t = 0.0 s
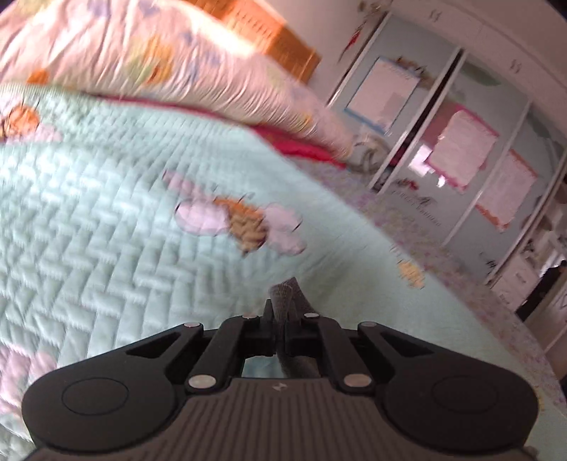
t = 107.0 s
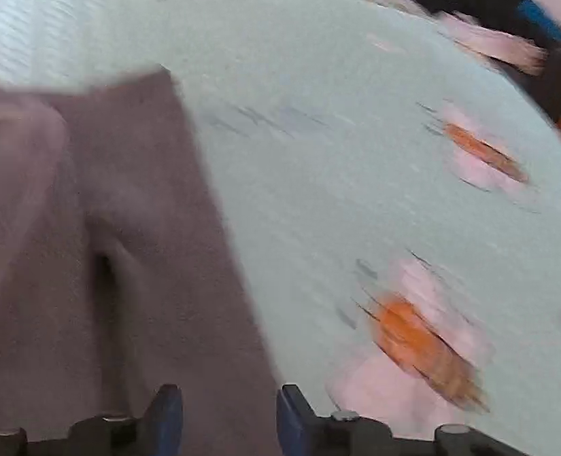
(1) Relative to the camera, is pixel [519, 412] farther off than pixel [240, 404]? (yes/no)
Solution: yes
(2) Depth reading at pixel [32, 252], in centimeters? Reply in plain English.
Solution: 18.3 cm from the camera.
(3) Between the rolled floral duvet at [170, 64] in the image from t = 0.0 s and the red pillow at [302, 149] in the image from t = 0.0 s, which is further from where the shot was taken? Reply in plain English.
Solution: The red pillow, it's more distant.
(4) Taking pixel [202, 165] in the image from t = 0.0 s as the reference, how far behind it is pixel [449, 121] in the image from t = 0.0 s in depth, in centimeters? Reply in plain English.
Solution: Around 127.1 cm deeper.
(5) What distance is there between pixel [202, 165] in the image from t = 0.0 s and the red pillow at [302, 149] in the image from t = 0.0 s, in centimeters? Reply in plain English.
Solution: They're about 60.9 cm apart.
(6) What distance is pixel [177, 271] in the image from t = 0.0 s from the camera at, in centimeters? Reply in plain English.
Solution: Somewhere near 18.2 cm.
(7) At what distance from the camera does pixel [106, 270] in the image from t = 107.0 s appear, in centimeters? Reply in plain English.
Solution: About 20.3 cm.
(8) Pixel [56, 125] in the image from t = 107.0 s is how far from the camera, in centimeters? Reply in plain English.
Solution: Maybe 24.3 cm.
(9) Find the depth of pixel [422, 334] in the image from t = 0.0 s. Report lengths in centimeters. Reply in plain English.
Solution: Maybe 29.8 cm.
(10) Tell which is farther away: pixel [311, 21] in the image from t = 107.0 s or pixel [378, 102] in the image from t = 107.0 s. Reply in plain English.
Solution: Pixel [311, 21] in the image from t = 107.0 s is farther.
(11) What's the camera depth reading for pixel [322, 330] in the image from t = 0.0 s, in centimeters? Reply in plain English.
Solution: Roughly 8.7 cm.
